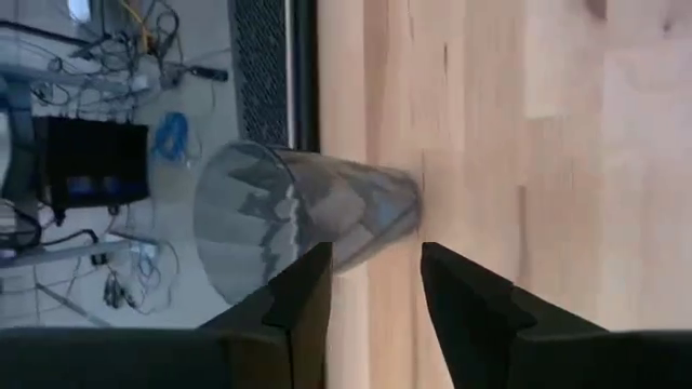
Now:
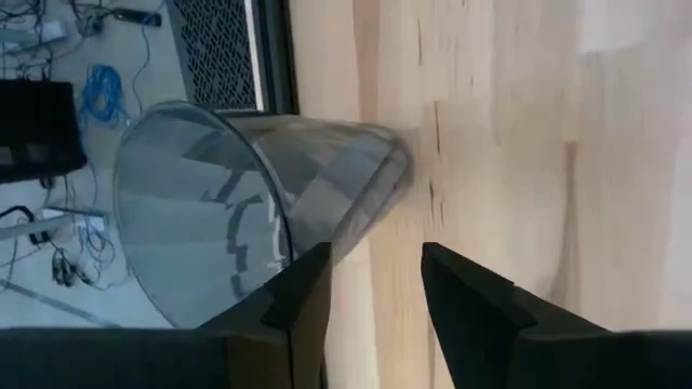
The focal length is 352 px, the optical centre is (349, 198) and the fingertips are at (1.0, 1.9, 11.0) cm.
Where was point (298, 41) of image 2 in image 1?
[323, 99]
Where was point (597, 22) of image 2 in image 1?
[537, 95]
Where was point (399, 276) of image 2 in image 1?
[391, 305]
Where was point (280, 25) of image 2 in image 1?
[311, 89]
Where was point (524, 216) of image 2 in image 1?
[489, 248]
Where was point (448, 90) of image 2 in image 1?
[432, 140]
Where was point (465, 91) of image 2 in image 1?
[444, 141]
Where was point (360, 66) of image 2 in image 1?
[368, 120]
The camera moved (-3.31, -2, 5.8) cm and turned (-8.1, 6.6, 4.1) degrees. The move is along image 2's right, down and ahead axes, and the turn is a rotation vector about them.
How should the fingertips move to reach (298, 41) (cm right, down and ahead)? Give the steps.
In image 1: (323, 99)
Lens distortion: small
Without the rotation = (323, 99) rotated by (8.1, -6.6, -4.1) degrees = (270, 44)
Shift in x = 270 - 298 = -28 px
Pixels from centre = 270 - 349 = -79 px
Depth = (focal length * move right - pixels from centre * move ahead) / shift = (352 * (-3.31) - (-79) * 5.8) / (-28) = (-1165.12 - (-458.2)) / (-28) = -706.92 / (-28) = 25.2 cm
Right of the camera = (x - centre x) * depth / focal length = (298 - 349) * 25.2 / 352 = -3.7 cm
Down from the camera = (y - centre y) * depth / focal length = (41 - 198) * 25.2 / 352 = -11.2 cm
From the fingertips = (right, down, depth) - fingertips = (-3.7, -11.2, 25.2) - (1.0, 1.9, 11.0) = (-4.7, -13.1, 14.2) cm
If I closed now, would that point be between the fingertips? no
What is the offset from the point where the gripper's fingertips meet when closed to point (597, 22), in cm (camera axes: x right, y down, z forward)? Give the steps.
In image 1: (537, 95)
Lens distortion: small
Without the rotation = (537, 95) rotated by (8.1, -6.6, -4.1) degrees = (487, 33)
Shift in x = 487 - 597 = -110 px
Pixels from centre = 487 - 349 = 138 px
Depth = (focal length * move right - pixels from centre * move ahead) / shift = (352 * (-3.31) - 138 * 5.8) / (-110) = (-1165.12 - 800.4) / (-110) = -1965.52 / (-110) = 17.9 cm
Right of the camera: about 12.8 cm
Down from the camera: about -9.1 cm
From the fingertips = (right, down, depth) - fingertips = (12.8, -9.1, 17.9) - (1.0, 1.9, 11.0) = (11.8, -11.0, 6.9) cm
If I closed now, would that point be between the fingertips? no
